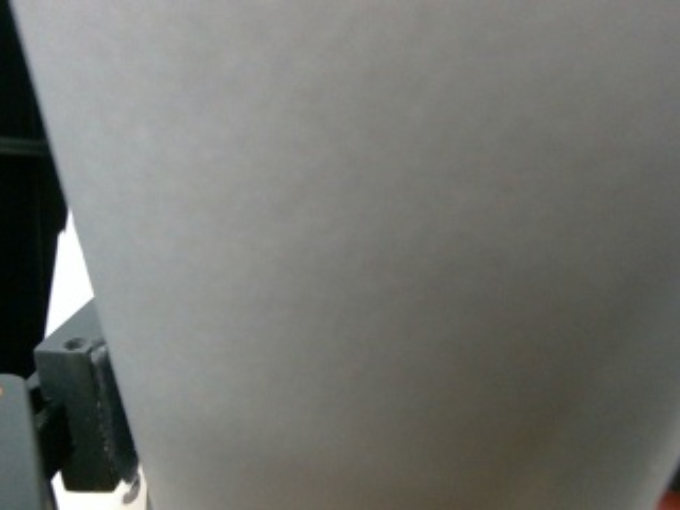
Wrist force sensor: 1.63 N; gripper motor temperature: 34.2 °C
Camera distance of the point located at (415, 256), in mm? 44 millimetres.
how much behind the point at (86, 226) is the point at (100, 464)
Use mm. 23 millimetres.
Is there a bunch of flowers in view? No, there isn't.
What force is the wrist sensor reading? 1.63 N
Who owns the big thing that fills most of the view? The photo can't tell me that.
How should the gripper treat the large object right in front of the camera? Move slowly and avoid pushing into it.
